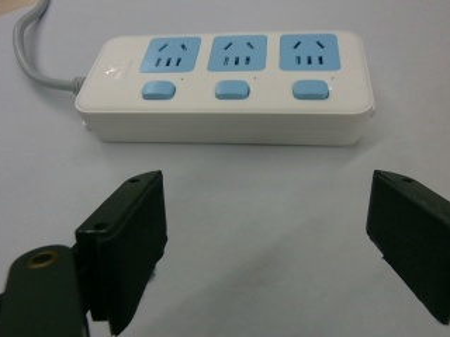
<question>I need the length of the power strip at <266, 87>.
A: 24 centimeters
B: 16 centimeters</question>
<answer>B</answer>
<question>Estimate the distance from the camera to the power strip at <266, 87>.
A: 9 centimeters
B: 33 centimeters
C: 63 centimeters
D: 17 centimeters</question>
<answer>D</answer>
